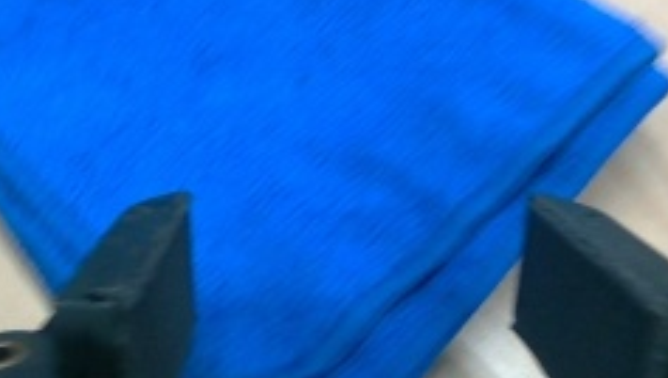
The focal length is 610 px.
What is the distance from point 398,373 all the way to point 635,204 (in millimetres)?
77

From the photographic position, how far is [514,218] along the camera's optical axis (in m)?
0.13

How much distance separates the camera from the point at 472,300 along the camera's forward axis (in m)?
0.13

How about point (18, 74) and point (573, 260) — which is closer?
point (573, 260)

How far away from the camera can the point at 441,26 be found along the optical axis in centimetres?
15.4

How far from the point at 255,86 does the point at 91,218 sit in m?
0.05

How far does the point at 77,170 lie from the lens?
0.455ft

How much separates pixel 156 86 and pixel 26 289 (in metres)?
0.06

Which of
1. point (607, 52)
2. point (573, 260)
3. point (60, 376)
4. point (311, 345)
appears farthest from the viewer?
point (607, 52)

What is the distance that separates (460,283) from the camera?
0.13m

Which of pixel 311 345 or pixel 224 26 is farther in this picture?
pixel 224 26

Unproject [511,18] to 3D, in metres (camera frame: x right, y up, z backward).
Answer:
(0.043, 0.042, -0.152)

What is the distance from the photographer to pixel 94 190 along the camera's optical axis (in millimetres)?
136

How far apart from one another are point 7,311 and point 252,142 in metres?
0.07

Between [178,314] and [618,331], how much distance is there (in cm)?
5.7

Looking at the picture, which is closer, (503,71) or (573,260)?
(573,260)

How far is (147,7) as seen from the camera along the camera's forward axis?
16.1cm

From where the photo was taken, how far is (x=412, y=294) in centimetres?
12.4

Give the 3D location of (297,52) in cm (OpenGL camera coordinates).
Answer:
(-0.9, 3.4, -15.5)

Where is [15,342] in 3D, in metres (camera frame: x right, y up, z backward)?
(-0.034, -0.016, -0.063)

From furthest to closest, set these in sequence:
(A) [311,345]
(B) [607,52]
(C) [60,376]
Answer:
(B) [607,52] > (A) [311,345] > (C) [60,376]

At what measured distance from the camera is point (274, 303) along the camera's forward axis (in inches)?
4.86

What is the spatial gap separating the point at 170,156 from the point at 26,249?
1.49 inches
